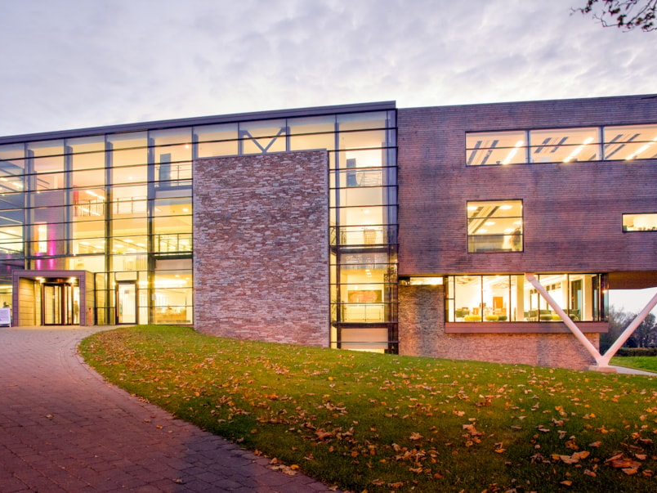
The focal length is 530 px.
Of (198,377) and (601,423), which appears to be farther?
(198,377)

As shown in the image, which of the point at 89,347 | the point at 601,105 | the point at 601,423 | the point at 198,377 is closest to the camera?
the point at 601,423

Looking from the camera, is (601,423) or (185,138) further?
(185,138)

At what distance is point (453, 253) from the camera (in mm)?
21243

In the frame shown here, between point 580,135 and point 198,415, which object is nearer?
point 198,415

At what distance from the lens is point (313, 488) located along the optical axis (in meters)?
4.93

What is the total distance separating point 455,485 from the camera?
490cm

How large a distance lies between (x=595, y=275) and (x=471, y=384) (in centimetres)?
1451

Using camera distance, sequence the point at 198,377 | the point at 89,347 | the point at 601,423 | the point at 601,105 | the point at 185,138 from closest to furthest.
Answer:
the point at 601,423 < the point at 198,377 < the point at 89,347 < the point at 601,105 < the point at 185,138

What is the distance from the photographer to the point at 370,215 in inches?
898

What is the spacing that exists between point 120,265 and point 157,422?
69.0 feet

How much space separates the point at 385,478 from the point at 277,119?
21.1 meters

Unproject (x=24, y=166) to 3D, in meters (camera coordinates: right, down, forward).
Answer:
(-15.91, -4.18, 27.66)

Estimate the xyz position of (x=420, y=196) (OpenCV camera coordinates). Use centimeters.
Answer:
(375, -203, 2169)

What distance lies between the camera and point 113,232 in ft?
87.6

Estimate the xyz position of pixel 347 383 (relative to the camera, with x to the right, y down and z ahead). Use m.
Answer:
(0.36, 2.56, 9.96)

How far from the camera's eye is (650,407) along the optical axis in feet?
25.0

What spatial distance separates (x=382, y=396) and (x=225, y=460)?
3.49 m

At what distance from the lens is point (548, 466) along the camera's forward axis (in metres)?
5.23

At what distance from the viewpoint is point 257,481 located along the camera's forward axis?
5106 millimetres

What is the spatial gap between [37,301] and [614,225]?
27.2 m

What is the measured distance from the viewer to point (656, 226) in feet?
66.3

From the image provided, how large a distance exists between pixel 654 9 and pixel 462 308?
58.1ft
